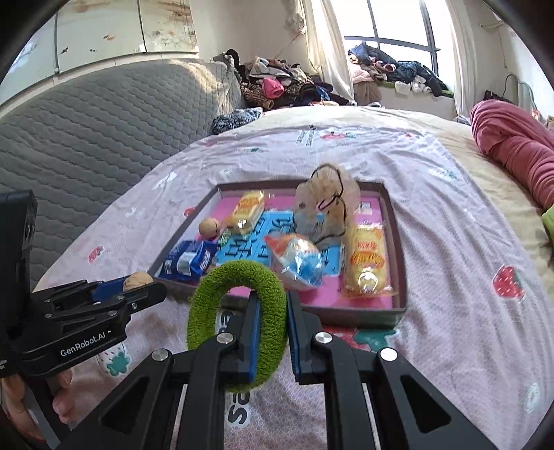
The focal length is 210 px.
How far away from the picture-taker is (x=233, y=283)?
0.124 meters

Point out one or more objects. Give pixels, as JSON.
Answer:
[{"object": "fuzzy green ring", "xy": [270, 323]}]

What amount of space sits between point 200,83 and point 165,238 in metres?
1.156

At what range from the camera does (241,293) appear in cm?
23.3

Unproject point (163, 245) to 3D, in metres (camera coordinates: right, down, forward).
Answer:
(-0.190, 0.006, 0.328)

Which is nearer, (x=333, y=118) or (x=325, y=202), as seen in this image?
(x=325, y=202)

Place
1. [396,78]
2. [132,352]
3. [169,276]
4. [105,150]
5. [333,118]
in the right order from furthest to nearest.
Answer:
[396,78]
[333,118]
[105,150]
[169,276]
[132,352]

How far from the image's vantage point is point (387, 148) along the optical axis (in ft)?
1.493

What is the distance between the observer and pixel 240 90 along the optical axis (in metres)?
1.372

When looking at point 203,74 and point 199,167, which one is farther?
point 203,74

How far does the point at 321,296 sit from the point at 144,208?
0.454 metres

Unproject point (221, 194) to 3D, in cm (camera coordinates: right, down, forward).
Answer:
(-10.6, -9.3, 40.2)

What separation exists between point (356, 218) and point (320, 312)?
0.166 m

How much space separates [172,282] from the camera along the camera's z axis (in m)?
0.226

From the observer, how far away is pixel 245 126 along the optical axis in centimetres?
101.7

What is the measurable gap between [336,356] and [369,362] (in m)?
0.014

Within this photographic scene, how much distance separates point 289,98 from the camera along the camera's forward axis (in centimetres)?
142.5

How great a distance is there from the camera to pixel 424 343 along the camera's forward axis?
0.142m
